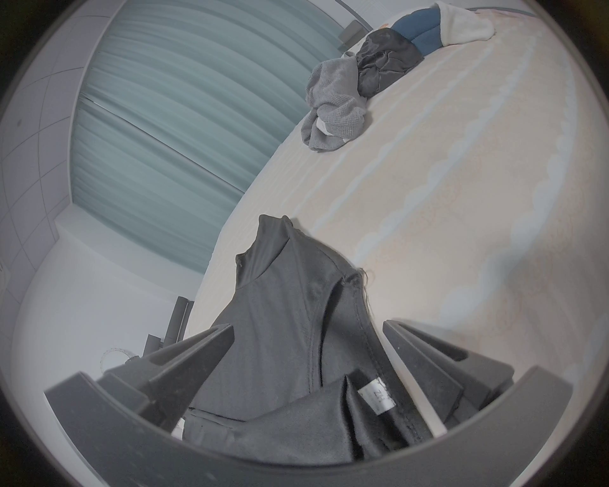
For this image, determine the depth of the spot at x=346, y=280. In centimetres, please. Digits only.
12.4

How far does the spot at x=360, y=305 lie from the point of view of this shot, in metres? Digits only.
0.109

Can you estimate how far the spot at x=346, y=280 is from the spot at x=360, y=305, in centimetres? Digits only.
2.2

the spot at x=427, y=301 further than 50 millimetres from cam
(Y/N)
Y

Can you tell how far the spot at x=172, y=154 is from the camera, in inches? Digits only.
45.3

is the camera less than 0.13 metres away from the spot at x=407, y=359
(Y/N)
Y

